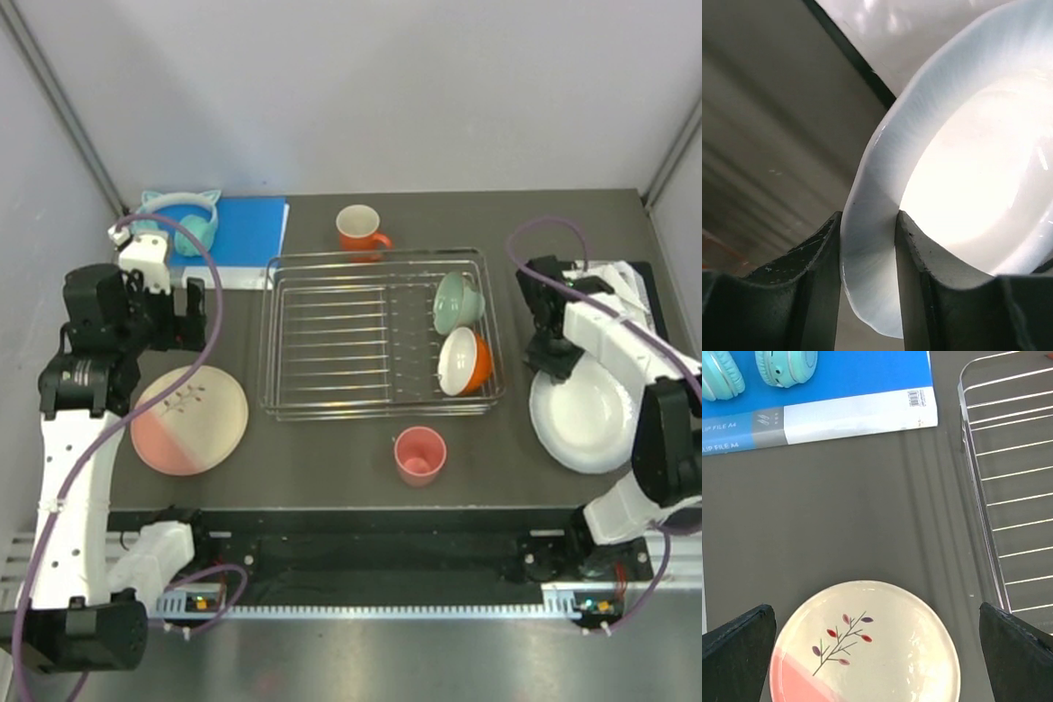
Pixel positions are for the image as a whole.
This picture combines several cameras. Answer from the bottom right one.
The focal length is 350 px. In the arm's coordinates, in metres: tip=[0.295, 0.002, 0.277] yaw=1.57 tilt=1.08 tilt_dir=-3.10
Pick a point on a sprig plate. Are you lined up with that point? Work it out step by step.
Sprig plate: pixel (866, 675)
Going straight down, the gripper lands at: (896, 631)
Error right in the image ≈ -0.034 m
Error up in the image ≈ -0.048 m
Image right, in the arm's axes = (cos(yaw), sin(yaw)) = (cos(1.57), sin(1.57)) = (0.001, 1.000)
Image up, in the arm's axes = (-sin(yaw), cos(yaw)) = (-1.000, 0.001)
Move = error right × image right + error up × image up = -0.034 × (0.001, 1.000) + (-0.048) × (-1.000, 0.001) = (0.048, -0.034) m
New position = tip + move = (0.295, 0.002) + (0.048, -0.034) = (0.343, -0.032) m
Distance to move = √(0.048² + (-0.034)²) = 0.059 m
Lined up (within 0.02 m)? 0.059 ≥ 0.02, so no
